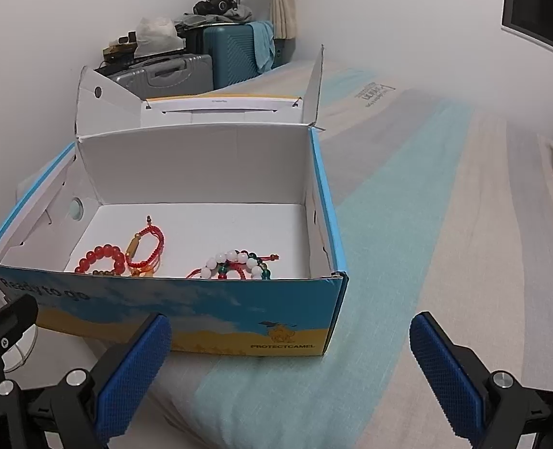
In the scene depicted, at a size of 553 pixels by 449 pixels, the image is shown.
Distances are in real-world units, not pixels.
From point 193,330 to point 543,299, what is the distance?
0.43 metres

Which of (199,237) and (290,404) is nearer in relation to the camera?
(290,404)

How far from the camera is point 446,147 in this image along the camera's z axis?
0.68 meters

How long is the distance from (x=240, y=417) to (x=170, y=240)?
0.23m

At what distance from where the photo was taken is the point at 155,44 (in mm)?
863

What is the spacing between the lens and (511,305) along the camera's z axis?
0.27 metres

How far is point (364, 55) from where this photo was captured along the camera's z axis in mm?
1153

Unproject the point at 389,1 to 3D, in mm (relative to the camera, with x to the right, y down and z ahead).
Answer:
(470, -981, 949)

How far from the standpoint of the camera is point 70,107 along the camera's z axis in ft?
2.78

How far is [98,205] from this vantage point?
0.41m

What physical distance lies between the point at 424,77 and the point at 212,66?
0.89 metres

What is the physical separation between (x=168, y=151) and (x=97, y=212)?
0.16 metres

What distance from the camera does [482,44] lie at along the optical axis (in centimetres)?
82.0

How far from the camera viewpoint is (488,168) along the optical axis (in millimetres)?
603

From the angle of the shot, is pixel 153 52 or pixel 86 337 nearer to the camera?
pixel 86 337

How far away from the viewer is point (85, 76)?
0.34 m

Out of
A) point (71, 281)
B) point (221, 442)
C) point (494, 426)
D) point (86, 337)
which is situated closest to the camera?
point (494, 426)

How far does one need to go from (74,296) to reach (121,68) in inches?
37.08

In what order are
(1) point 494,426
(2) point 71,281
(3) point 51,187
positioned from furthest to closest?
(3) point 51,187
(2) point 71,281
(1) point 494,426

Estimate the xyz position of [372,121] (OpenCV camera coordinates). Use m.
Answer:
(0.272, -0.298, 0.783)

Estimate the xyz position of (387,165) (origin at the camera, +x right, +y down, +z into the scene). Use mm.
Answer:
(217, -119, 550)

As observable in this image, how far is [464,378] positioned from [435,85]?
1319 mm

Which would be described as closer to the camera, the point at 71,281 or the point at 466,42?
the point at 71,281
